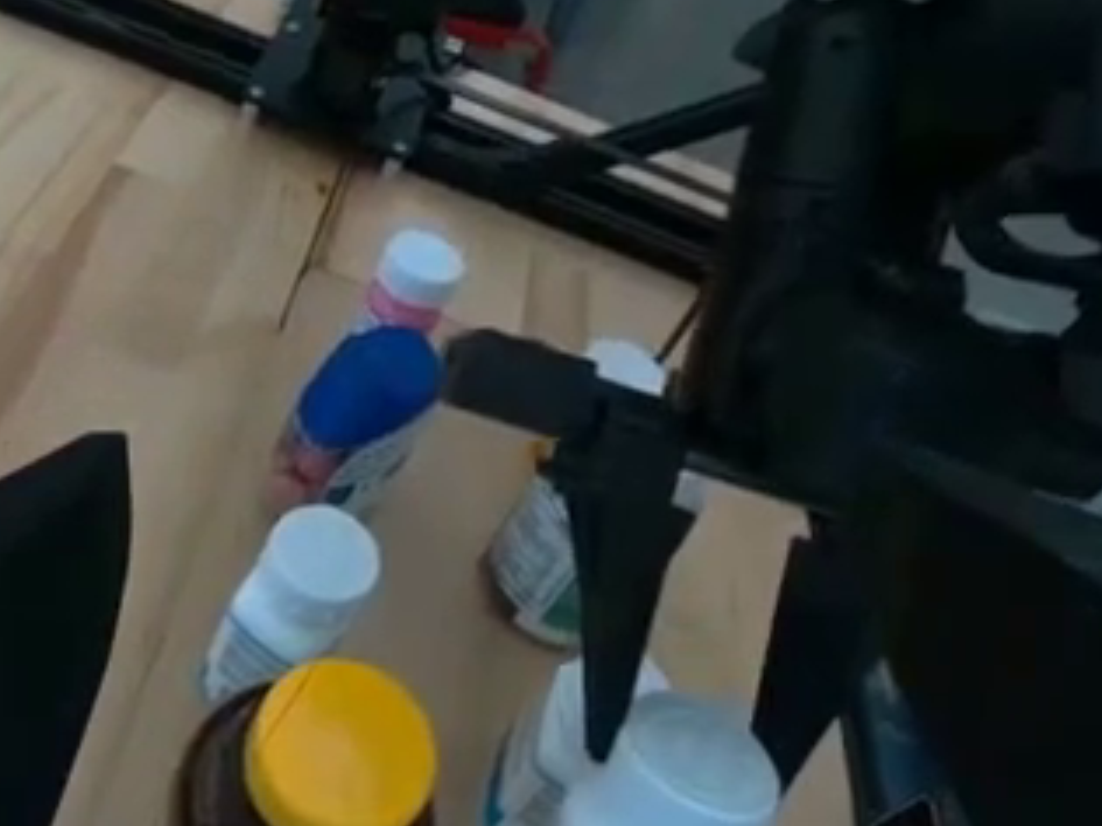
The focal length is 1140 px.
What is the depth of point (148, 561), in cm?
51.6
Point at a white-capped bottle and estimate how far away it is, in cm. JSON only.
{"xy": [309, 582], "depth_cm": 38.0}
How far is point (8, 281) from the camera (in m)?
0.61
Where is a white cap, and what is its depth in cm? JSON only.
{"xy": [666, 813], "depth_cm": 28.3}
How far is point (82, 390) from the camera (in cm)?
57.6
